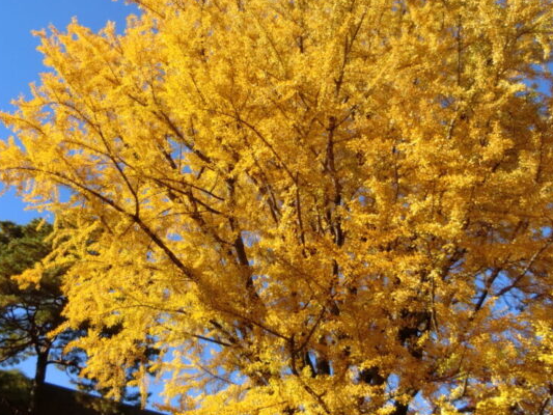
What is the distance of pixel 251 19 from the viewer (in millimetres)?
5454

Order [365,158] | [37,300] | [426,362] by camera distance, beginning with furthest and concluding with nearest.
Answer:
1. [37,300]
2. [365,158]
3. [426,362]

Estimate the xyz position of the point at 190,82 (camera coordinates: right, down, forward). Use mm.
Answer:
(-599, -868, 4229)

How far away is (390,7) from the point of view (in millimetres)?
5745

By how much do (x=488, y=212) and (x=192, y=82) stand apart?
2.31 metres

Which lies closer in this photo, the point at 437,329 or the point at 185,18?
the point at 437,329

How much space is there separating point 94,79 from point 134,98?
46cm

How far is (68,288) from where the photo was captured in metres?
5.45

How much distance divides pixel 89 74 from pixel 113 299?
1754mm

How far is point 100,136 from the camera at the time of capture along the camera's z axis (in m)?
4.44

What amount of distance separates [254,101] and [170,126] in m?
1.12

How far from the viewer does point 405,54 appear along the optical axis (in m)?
4.65

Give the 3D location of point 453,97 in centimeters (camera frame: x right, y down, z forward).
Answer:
(143, -89, 501)

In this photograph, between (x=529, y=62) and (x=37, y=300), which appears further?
(x=37, y=300)

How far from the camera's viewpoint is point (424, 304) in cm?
422

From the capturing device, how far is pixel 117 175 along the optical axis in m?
4.78

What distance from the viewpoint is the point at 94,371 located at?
5888mm

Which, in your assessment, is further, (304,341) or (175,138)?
(175,138)

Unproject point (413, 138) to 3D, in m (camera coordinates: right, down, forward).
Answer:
(0.89, -0.45, 4.01)

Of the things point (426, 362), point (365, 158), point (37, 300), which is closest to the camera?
point (426, 362)

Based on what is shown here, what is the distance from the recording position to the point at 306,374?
3941 mm

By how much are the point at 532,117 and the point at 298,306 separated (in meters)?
2.80

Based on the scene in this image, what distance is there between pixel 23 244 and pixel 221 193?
10855 mm
